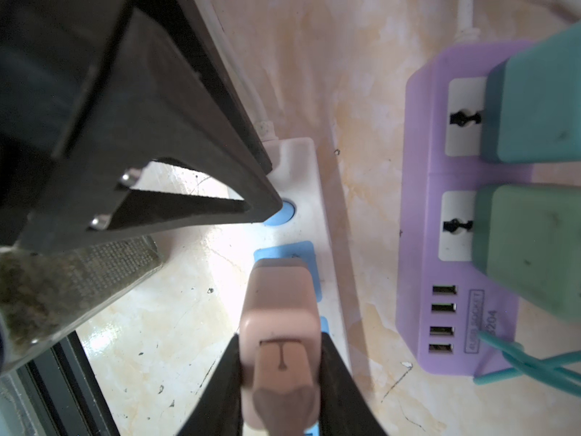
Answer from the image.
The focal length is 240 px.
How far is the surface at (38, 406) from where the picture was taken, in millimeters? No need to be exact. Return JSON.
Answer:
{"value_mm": 200}
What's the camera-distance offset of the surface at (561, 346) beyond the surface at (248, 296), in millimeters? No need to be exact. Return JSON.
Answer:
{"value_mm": 82}
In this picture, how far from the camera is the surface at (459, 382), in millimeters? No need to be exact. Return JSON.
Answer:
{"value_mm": 175}
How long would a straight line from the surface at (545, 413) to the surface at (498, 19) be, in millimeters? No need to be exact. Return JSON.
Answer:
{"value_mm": 233}
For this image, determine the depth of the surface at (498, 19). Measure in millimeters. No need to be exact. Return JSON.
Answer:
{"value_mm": 136}
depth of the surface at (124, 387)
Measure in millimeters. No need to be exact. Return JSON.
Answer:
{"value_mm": 195}
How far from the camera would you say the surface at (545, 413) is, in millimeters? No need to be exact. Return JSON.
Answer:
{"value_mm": 175}
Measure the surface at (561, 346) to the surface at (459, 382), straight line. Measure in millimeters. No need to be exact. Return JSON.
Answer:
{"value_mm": 64}
